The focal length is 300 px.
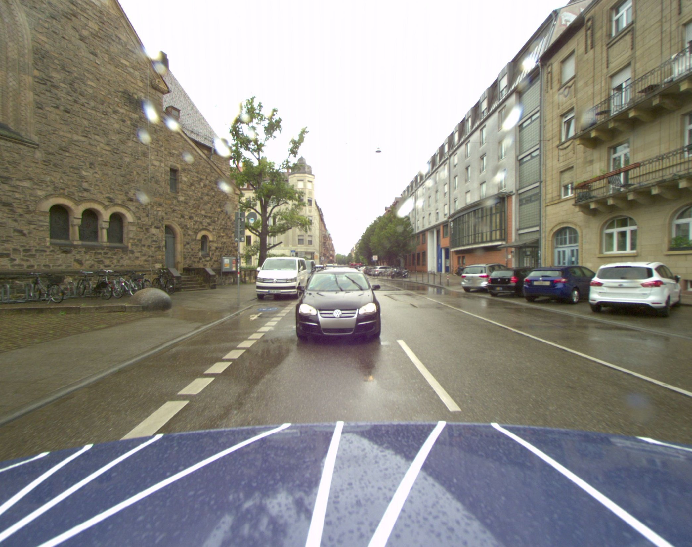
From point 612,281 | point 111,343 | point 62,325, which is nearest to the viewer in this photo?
point 111,343

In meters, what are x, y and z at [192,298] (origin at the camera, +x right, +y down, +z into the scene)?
(-6.98, 1.14, 13.55)

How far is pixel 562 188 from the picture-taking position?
1967 cm

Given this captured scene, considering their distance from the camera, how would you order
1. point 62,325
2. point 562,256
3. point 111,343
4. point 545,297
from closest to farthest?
point 111,343 < point 62,325 < point 545,297 < point 562,256

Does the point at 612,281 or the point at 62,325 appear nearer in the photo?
the point at 62,325

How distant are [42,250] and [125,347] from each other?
9.15 metres

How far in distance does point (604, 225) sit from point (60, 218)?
2559 centimetres

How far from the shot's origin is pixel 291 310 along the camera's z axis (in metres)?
11.1

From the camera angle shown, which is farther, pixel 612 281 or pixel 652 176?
pixel 652 176

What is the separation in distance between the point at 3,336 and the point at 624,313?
17172mm

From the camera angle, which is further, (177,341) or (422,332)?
(422,332)

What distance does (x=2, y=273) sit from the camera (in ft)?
33.7

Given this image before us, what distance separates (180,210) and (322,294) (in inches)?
552

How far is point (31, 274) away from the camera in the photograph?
35.9 ft

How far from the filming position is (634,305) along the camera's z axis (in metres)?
8.68

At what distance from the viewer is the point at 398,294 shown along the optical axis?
55.4 ft

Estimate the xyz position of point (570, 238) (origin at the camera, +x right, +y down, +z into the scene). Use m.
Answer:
(15.38, -2.43, 20.86)

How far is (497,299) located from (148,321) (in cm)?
1461

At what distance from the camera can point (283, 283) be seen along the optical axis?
13.0 m

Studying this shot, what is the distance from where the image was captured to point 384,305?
12.2m

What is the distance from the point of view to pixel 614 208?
50.5 feet

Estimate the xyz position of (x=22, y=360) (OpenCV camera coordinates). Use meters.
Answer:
(-5.52, 1.49, 5.06)

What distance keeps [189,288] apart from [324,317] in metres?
13.0
